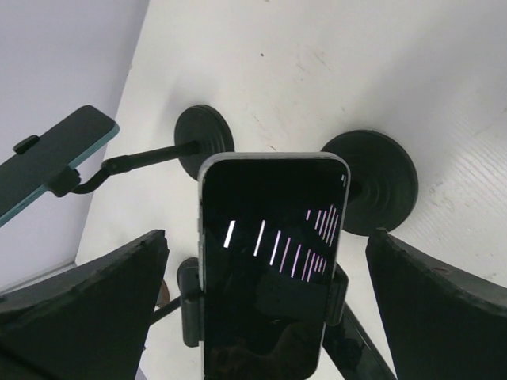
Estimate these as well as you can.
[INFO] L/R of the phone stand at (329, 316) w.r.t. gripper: right
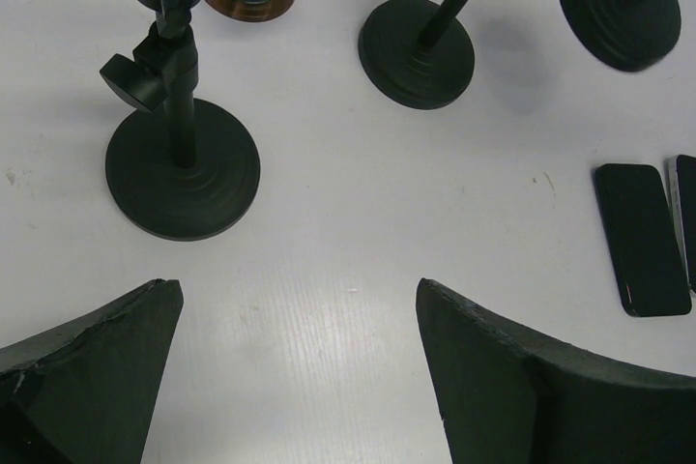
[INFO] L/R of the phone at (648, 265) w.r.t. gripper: right
